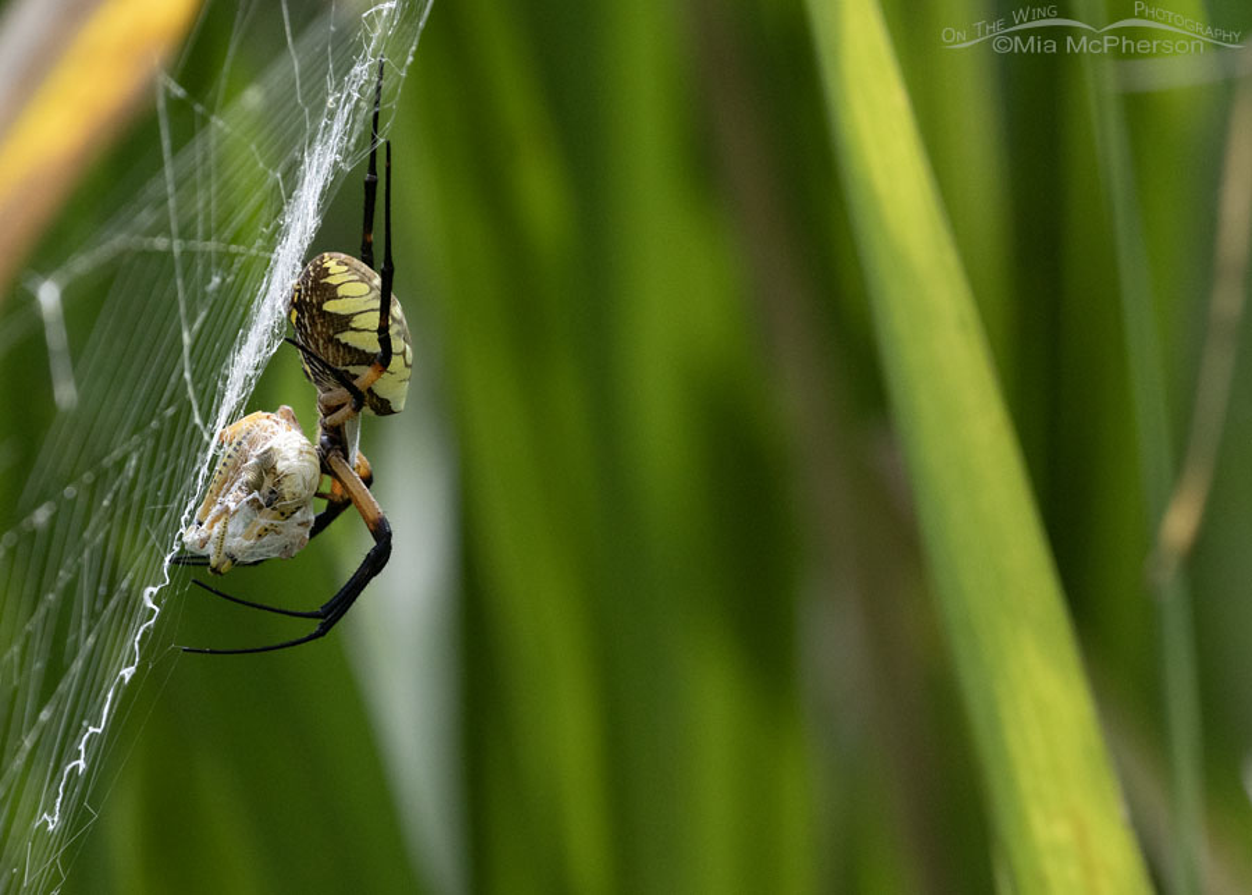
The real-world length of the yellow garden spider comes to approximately 54 mm.
